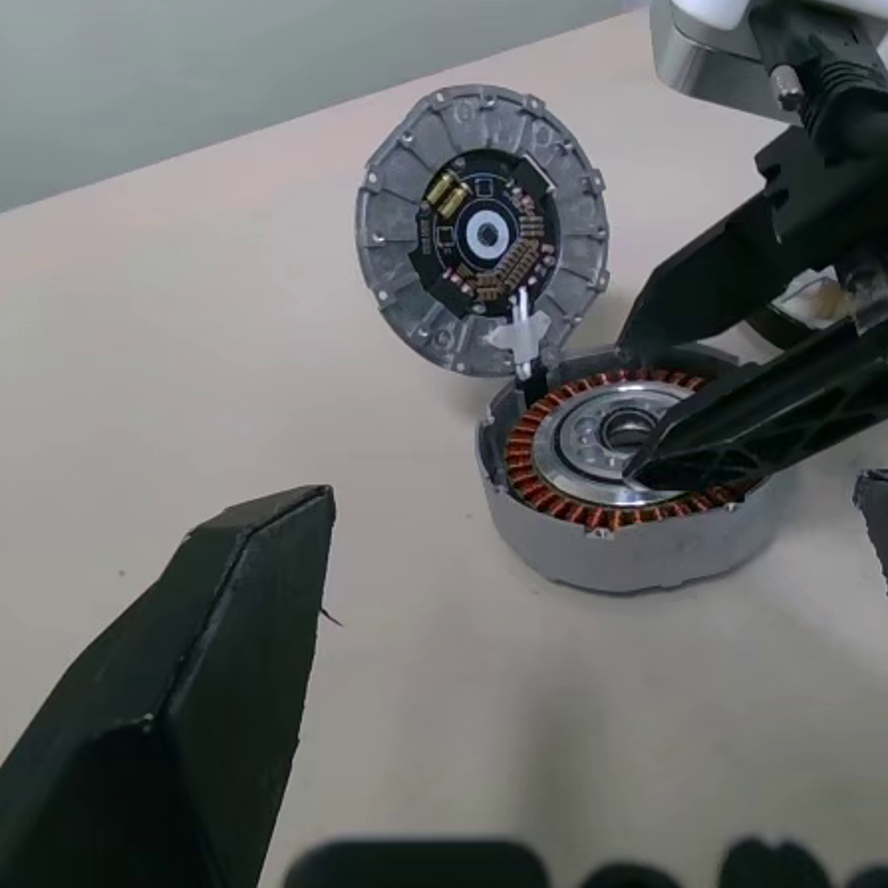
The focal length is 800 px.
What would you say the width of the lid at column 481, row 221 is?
7.3 centimeters
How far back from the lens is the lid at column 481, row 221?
22.2 centimeters
